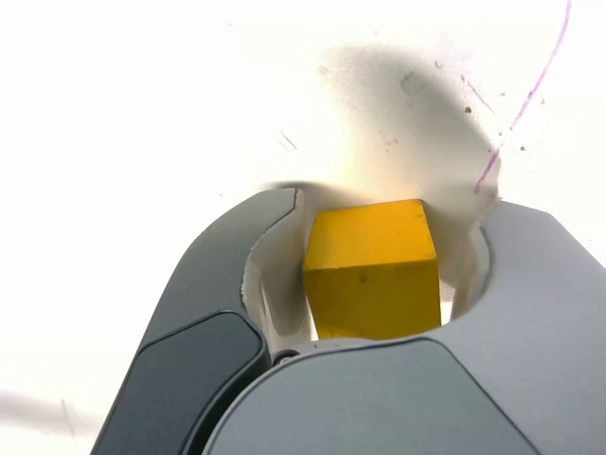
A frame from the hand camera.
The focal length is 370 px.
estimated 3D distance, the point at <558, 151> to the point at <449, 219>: 3.8 centimeters.
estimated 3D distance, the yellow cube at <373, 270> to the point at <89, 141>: 11.8 centimeters.
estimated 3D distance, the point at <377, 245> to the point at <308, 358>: 5.8 centimeters.
